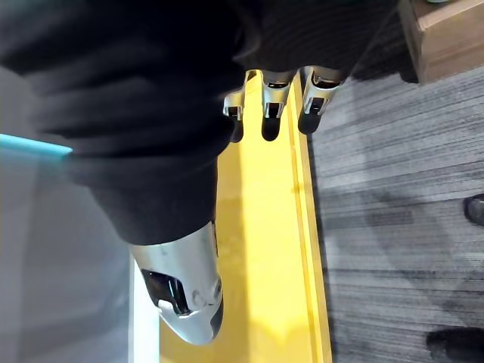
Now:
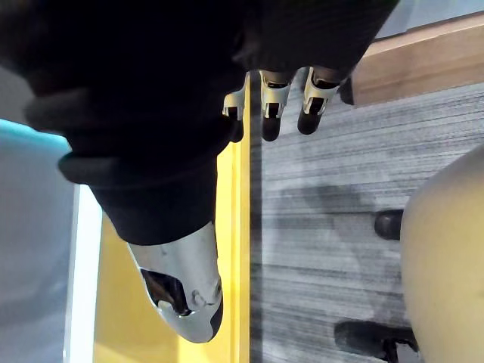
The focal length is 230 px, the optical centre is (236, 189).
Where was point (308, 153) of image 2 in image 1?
[370, 142]
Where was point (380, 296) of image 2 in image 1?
[482, 296]
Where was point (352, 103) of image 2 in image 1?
[417, 80]
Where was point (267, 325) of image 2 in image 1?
[341, 337]
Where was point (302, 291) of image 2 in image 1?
[382, 297]
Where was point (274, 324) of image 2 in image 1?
[351, 336]
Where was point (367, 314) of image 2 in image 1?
[468, 320]
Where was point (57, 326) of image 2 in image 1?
[120, 340]
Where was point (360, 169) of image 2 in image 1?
[437, 152]
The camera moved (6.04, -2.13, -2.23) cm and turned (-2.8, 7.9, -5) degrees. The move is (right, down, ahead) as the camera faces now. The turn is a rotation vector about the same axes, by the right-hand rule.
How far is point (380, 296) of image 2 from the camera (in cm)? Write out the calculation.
In image 1: (482, 296)
Lens distortion: too large to triangulate
Estimated depth ≈ 51.0 cm
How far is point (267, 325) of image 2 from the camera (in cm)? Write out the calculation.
In image 1: (341, 337)
Lens distortion: small
Without the rotation = (341, 337) rotated by (2.8, -7.9, 5) degrees = (291, 322)
Disparity in x = 291 - 267 = 24 px
Pixels from centre = 291 - 236 = 55 px
Depth = (focal length × move right - pixels from centre × move ahead) / disparity = (230 × 6.04 - 55 × (-2.23)) / 24 = (1389.2 - (-122.65)) / 24 = 1511.85 / 24 = 63.0 cm
